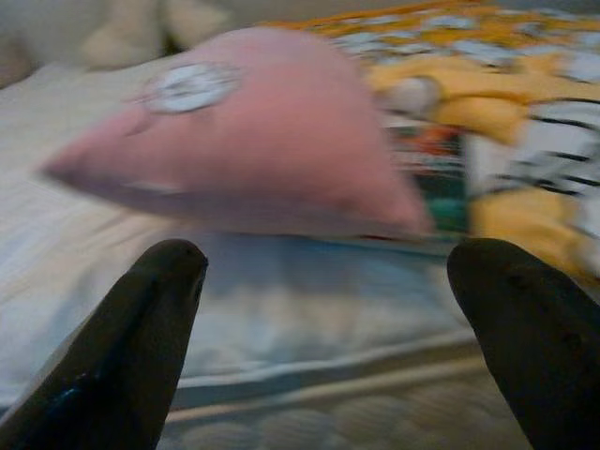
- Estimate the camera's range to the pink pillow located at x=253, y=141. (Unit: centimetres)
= 25.9
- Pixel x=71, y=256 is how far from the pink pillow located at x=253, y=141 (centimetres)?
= 22.9
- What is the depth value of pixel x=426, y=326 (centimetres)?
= 32.5
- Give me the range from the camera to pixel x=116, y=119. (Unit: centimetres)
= 26.8
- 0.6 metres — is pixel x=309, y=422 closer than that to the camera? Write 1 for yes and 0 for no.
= 1
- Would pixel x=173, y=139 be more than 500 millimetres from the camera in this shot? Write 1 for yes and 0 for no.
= 0
